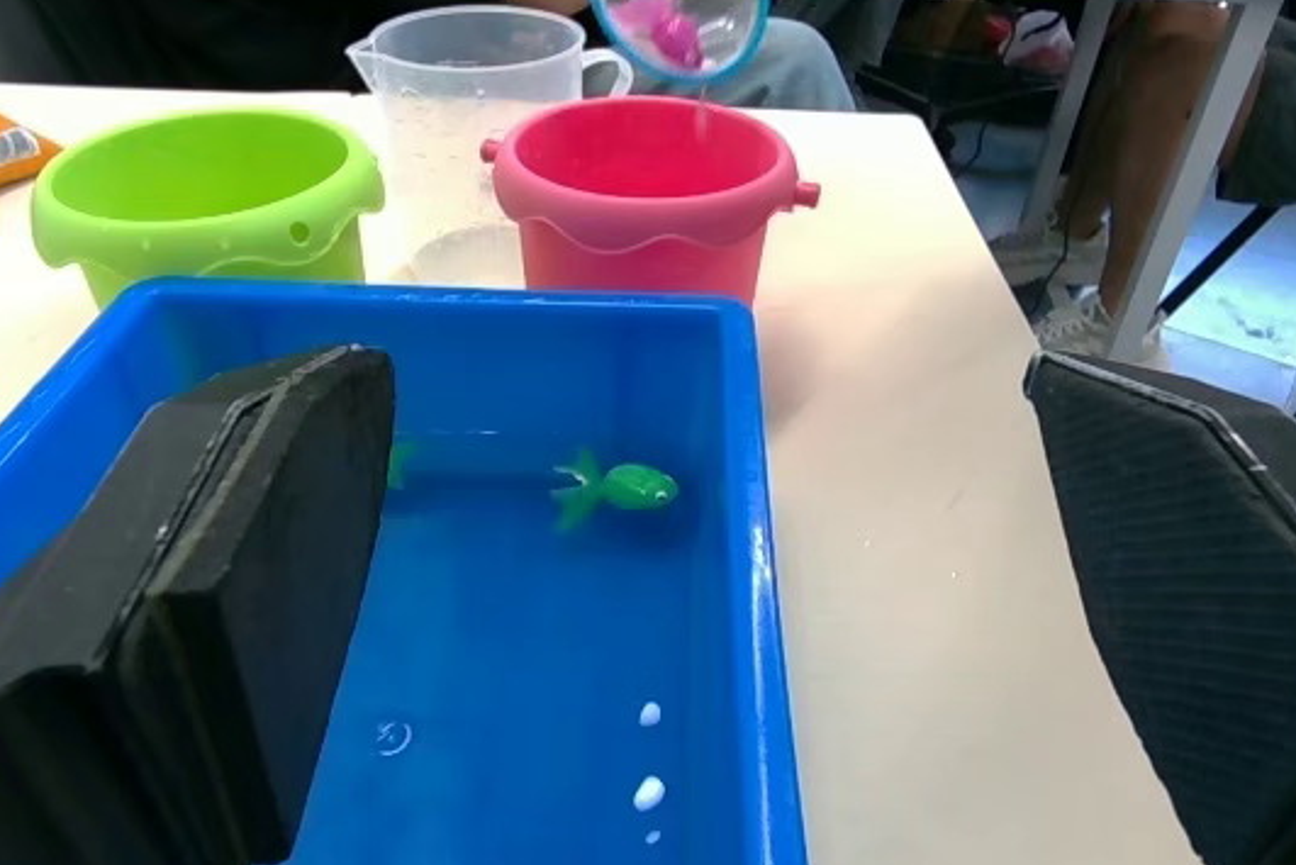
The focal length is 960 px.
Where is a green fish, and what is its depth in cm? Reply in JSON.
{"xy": [637, 490], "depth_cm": 31.2}
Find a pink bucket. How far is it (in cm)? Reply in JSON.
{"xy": [602, 222], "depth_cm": 32.5}
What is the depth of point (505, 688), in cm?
25.9
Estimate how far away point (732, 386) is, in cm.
26.7
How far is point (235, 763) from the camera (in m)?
0.064
